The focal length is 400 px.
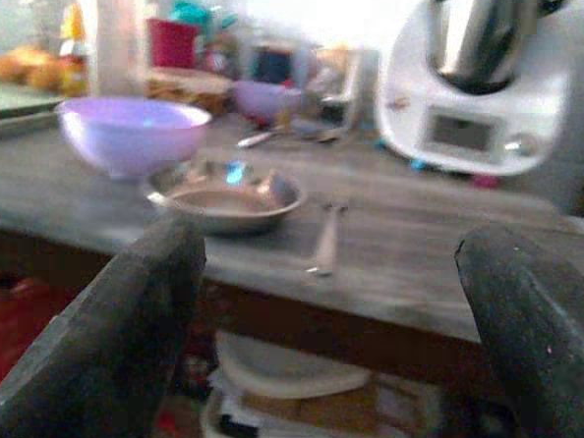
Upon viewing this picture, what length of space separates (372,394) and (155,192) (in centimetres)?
62.3

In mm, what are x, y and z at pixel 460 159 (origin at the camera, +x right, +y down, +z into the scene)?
(263, -93, 614)

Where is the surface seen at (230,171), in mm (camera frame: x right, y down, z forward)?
(-63, -49, 408)

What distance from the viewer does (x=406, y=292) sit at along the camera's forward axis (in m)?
0.294

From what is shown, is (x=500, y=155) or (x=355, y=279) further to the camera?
(x=500, y=155)

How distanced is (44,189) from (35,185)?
0.012 metres

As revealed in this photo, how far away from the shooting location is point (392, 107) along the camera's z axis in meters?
0.655

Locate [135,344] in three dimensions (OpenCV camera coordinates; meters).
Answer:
(-0.025, 0.020, 0.065)

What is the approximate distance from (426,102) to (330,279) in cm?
46.9

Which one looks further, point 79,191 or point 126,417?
point 79,191

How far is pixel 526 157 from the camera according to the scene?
59.9cm

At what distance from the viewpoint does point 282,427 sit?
2.247 feet

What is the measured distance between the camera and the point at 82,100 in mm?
417

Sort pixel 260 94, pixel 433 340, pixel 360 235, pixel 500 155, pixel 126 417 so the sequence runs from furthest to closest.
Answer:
pixel 260 94 > pixel 500 155 > pixel 360 235 > pixel 433 340 > pixel 126 417

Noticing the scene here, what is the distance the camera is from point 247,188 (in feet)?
1.317

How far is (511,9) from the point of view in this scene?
0.560 meters

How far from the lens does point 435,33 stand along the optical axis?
0.688 m

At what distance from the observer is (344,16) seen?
85.2cm

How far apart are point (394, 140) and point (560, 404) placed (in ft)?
2.002

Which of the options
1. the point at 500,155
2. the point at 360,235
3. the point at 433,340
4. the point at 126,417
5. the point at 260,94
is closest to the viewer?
the point at 126,417

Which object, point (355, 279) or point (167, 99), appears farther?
point (167, 99)

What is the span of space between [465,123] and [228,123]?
1.350ft

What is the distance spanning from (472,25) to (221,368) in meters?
0.736
